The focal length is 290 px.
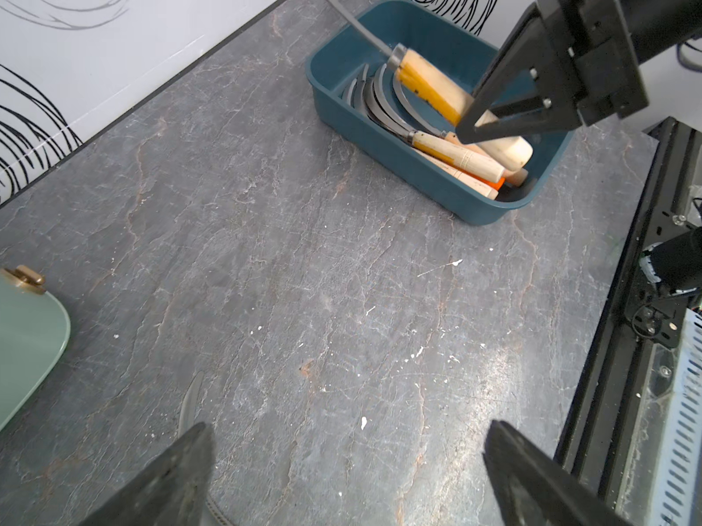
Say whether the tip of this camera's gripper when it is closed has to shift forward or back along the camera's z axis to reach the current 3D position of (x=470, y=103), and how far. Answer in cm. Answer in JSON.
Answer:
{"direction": "forward", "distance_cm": 13.5}

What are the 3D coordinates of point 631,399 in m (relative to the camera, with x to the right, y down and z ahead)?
(0.328, 0.149, 0.345)

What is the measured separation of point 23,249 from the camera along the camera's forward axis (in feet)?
1.169

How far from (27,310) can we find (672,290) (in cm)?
72.5

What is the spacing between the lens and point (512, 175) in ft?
1.382

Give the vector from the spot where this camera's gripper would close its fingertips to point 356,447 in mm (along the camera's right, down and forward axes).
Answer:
(6, 130, 213)

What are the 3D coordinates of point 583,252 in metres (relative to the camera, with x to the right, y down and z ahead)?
(0.328, -0.013, 0.419)

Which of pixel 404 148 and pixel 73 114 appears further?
pixel 73 114

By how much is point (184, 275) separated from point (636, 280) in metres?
0.585

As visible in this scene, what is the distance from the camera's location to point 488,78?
22.6 centimetres

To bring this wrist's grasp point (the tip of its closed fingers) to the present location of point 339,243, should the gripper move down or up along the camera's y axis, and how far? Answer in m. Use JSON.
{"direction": "up", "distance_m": 0.074}

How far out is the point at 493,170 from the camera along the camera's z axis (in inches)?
14.80

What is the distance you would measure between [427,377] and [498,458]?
0.265 meters

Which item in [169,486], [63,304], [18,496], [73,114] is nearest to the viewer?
[169,486]

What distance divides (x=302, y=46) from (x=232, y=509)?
0.637 metres

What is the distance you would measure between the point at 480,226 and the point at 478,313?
121 millimetres

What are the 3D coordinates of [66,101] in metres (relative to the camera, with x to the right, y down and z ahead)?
(-0.395, -0.210, 0.408)

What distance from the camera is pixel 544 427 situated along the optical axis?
331 mm

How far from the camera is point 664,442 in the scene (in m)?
0.330

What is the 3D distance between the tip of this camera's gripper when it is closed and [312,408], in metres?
0.246

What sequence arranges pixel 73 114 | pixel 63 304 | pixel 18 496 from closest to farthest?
pixel 18 496, pixel 63 304, pixel 73 114

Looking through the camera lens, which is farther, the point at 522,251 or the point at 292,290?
the point at 522,251

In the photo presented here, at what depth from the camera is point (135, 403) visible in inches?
12.06

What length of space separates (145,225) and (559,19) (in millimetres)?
446

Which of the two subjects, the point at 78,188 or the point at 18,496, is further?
the point at 78,188

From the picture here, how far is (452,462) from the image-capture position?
0.311 m

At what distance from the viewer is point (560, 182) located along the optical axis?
46.1cm
